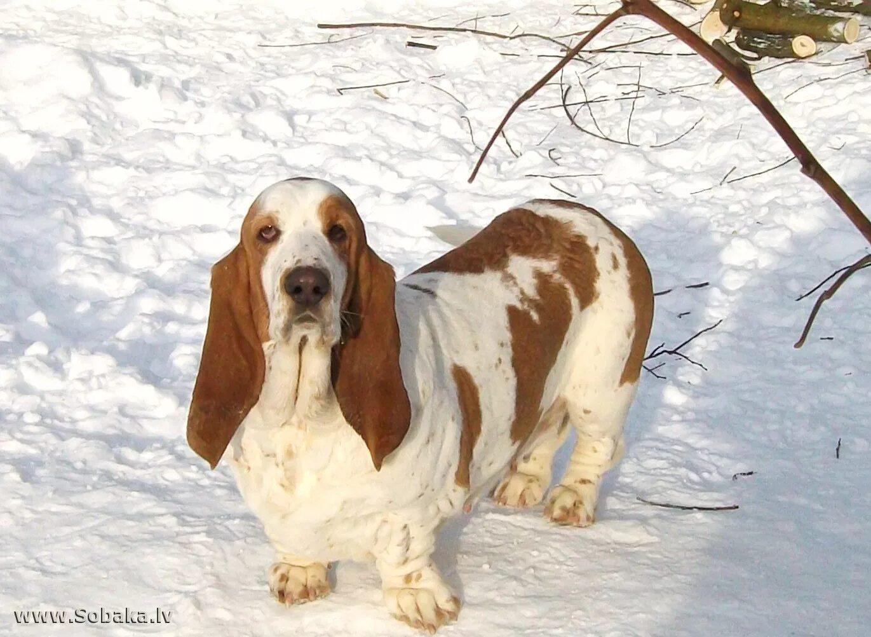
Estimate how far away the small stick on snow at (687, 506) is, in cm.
360.0
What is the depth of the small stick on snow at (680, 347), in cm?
485.2
